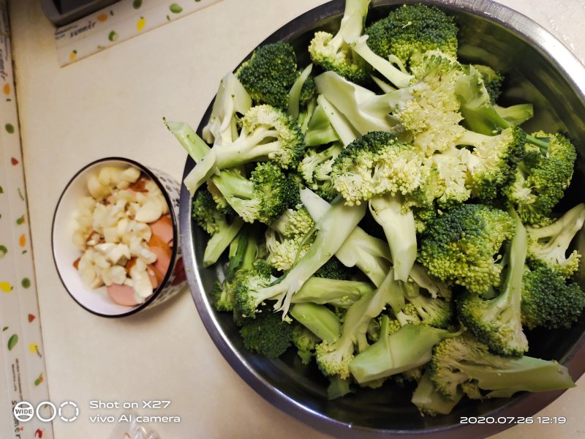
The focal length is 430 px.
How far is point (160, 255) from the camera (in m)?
0.364
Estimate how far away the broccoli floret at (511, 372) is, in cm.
25.4
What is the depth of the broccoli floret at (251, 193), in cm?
26.8
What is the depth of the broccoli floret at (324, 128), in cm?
28.3
